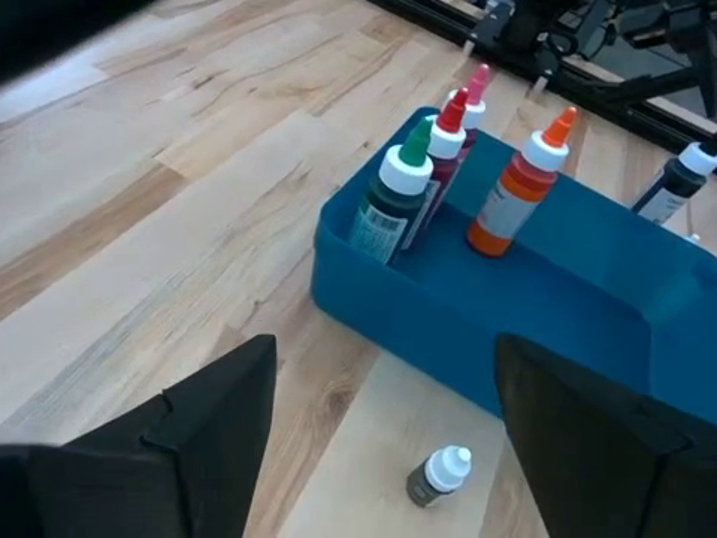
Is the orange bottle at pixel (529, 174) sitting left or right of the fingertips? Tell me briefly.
Right for the orange bottle at pixel (529, 174).
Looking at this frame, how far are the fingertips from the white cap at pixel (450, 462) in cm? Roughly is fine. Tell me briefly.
roughly 14 centimetres
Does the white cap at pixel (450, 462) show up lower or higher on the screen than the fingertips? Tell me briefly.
The white cap at pixel (450, 462) is lower in the 2D image.
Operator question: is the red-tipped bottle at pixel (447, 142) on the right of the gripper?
Yes.
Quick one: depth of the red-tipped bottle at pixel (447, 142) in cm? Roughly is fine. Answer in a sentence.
It's about 29 centimetres away.
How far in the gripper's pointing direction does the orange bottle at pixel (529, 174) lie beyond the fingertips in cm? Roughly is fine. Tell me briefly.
Estimated 23 centimetres.
